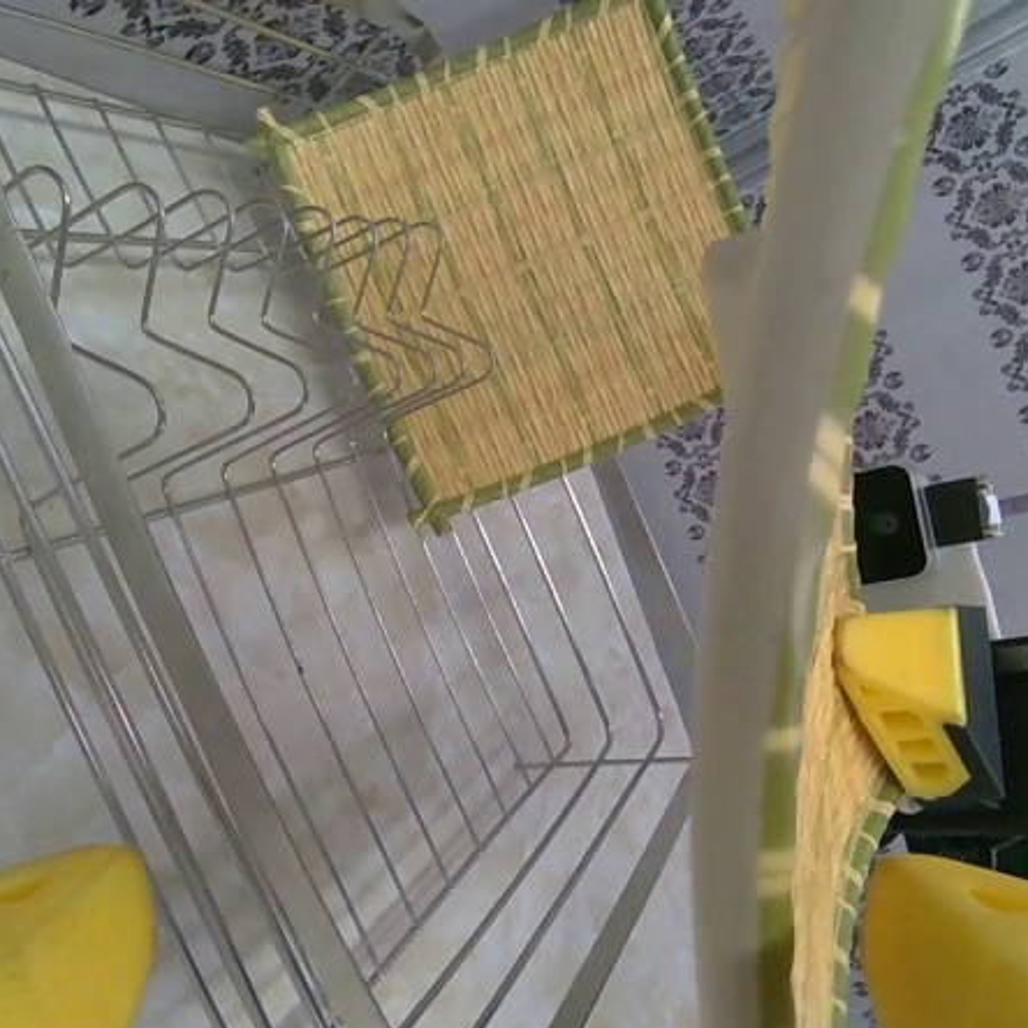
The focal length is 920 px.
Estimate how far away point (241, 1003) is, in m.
0.321
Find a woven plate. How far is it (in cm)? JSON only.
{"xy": [559, 151], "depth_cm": 44.7}
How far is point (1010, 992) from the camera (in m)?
0.068
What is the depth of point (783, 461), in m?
0.065
